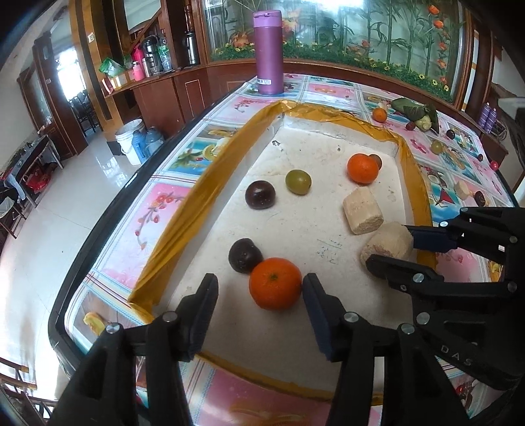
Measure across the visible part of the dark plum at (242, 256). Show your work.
Physical size ≈ 2.3 cm
Endpoints: (232, 267), (255, 245)
Apparent size = √((255 − 232)² + (267 − 245)²) = 32 px
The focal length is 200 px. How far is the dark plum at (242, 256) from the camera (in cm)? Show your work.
Distance = focal length × physical size ÷ apparent size = 200 × 2.3 ÷ 32 = 14.4 cm
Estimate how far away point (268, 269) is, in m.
0.124
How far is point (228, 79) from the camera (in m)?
1.089
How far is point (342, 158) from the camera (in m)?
0.229
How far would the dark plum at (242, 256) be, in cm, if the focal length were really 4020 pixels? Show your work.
Distance = focal length × physical size ÷ apparent size = 4020 × 2.3 ÷ 32 = 288.9 cm
